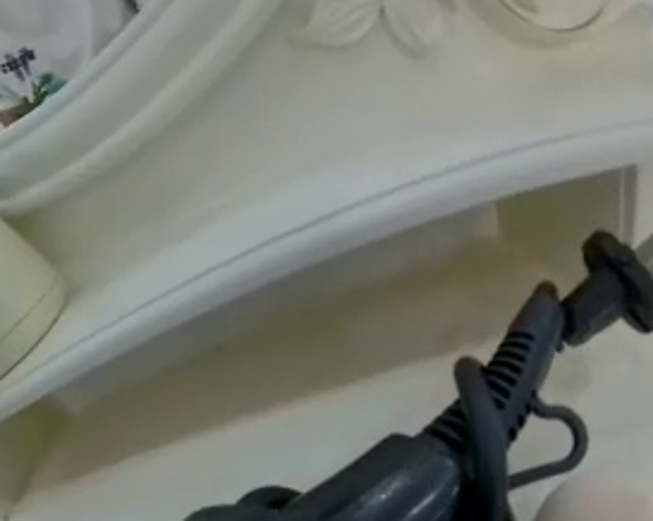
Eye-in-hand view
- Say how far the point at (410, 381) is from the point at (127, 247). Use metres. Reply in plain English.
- That's roughly 0.170m.
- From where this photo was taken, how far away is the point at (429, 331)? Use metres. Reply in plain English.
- Maybe 0.197m.
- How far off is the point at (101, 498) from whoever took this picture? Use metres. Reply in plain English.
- Its depth is about 0.144m.
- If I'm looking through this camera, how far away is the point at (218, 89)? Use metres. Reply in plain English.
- Roughly 0.186m.
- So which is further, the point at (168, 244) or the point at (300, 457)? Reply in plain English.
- The more distant is the point at (168, 244).
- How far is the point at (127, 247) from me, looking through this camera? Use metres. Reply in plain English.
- Somewhere near 0.193m.
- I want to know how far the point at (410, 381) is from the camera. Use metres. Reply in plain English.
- Approximately 0.171m.
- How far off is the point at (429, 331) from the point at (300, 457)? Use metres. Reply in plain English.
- Close to 0.096m.
